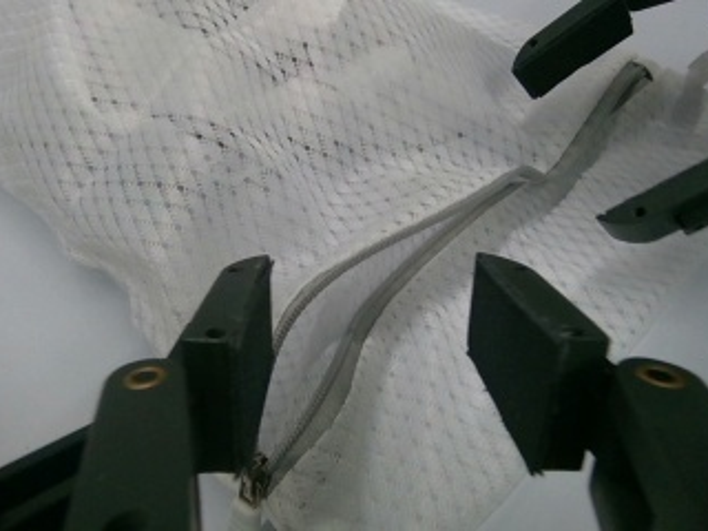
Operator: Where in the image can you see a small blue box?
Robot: I don't see a small blue box.
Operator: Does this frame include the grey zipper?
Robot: yes
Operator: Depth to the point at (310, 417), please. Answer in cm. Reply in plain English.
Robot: That's 14.4 cm.
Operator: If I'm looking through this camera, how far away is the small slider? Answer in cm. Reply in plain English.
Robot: About 10.9 cm from the camera.
